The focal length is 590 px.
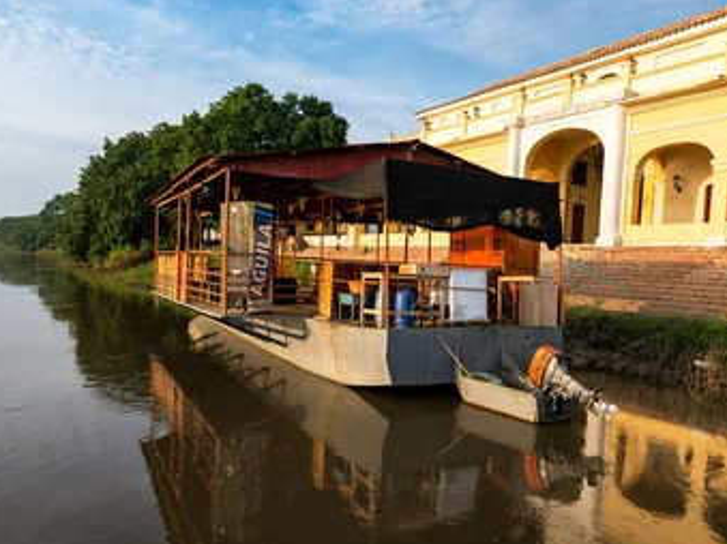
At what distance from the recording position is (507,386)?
9088mm

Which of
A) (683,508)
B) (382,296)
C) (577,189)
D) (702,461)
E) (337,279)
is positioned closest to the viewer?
(683,508)

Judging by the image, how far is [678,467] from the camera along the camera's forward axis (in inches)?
276

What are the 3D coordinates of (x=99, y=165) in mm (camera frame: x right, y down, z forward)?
(-21983, -8806, 49380)

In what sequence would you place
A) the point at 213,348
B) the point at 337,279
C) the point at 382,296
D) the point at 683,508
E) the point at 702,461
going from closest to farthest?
1. the point at 683,508
2. the point at 702,461
3. the point at 382,296
4. the point at 337,279
5. the point at 213,348

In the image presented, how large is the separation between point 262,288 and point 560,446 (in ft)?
18.7

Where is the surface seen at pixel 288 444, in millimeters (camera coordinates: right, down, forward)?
(-959, 2191, 7484)

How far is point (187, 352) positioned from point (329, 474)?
8682 millimetres

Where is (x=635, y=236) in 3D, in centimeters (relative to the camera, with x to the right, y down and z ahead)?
(751, -97, 1658)

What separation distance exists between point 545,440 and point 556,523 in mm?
2522

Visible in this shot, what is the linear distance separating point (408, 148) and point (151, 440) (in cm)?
697

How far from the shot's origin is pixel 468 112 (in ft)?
77.2

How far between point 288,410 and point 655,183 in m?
15.5

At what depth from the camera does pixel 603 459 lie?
723cm

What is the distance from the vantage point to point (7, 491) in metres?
5.78

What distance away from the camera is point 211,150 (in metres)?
32.1

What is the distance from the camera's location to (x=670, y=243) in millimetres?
15741

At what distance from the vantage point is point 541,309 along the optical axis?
1017 centimetres

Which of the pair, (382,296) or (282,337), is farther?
(282,337)

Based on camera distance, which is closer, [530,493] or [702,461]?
[530,493]

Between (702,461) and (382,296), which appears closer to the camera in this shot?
(702,461)

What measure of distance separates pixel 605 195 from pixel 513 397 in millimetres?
11021

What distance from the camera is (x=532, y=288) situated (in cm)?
1018
